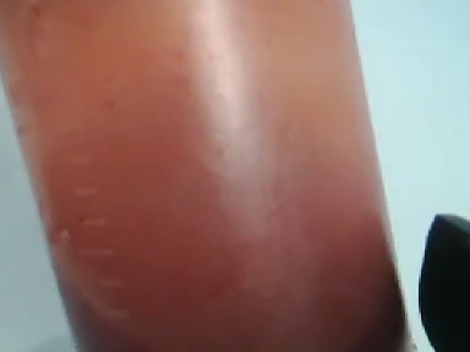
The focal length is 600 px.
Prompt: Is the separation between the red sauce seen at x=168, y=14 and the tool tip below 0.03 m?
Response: No

